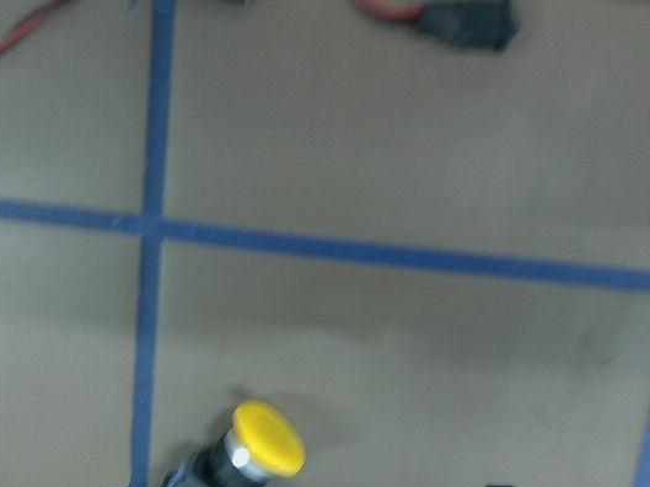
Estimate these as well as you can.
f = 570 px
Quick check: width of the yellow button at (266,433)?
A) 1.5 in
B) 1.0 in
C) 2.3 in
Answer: A)
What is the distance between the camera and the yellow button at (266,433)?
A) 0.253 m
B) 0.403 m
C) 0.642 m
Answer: A)
